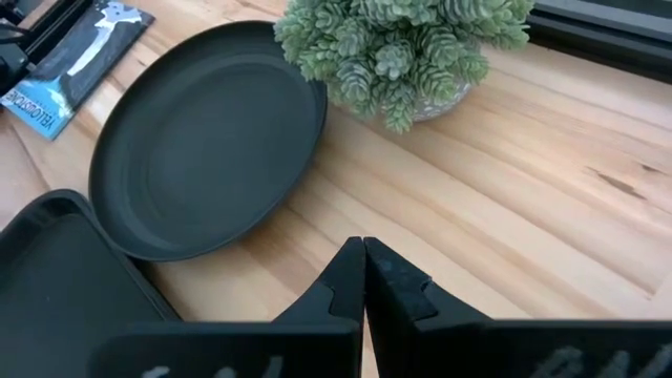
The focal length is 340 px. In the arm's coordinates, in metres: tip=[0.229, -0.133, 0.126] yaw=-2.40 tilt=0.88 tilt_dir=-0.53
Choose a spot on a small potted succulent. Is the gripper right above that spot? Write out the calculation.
Small potted succulent: at (391, 50)
Going straight down, the gripper lands at: (418, 307)
Error right in the picture ≈ 0.012 m, after correcting for the viewing angle (in raw pixels, the point is left of the landing spot)
Error up in the picture ≈ 0.117 m
Picture right, in the arm's axes = (cos(yaw), sin(yaw)) = (cos(-2.40), sin(-2.40)) = (-0.737, -0.675)
Picture up, in the arm's axes = (-sin(yaw), cos(yaw)) = (0.675, -0.737)
Move = error right × picture right + error up × picture up = 0.012 × (-0.737, -0.675) + 0.117 × (0.675, -0.737) = (0.070, -0.094) m
Target = tip + move = (0.229, -0.133) + (0.070, -0.094) = (0.299, -0.227) m
Length of the move = √(0.070² + (-0.094)²) = 0.117 m
Lined up (within 0.02 m)? 0.117 ≥ 0.02, so no
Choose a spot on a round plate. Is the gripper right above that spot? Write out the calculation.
Round plate: at (213, 129)
Going straight down, the gripper lands at: (418, 307)
Error right in the picture ≈ -0.183 m
Error up in the picture ≈ 0.179 m
Picture right, in the arm's axes = (cos(yaw), sin(yaw)) = (cos(-2.40), sin(-2.40)) = (-0.737, -0.675)
Picture up, in the arm's axes = (-sin(yaw), cos(yaw)) = (0.675, -0.737)
Move = error right × picture right + error up × picture up = -0.183 × (-0.737, -0.675) + 0.179 × (0.675, -0.737) = (0.256, -0.008) m
Target = tip + move = (0.229, -0.133) + (0.256, -0.008) = (0.485, -0.141) m
Length of the move = √(0.256² + (-0.008)²) = 0.256 m
Lined up (within 0.02 m)? 0.256 ≥ 0.02, so no
